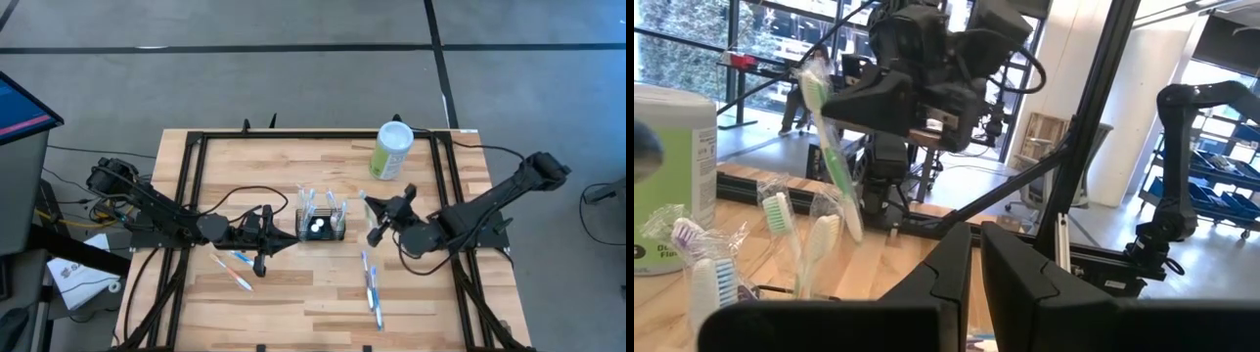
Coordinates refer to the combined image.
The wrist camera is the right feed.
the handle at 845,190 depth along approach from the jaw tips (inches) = 6.6
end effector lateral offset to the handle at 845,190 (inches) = left 4.1
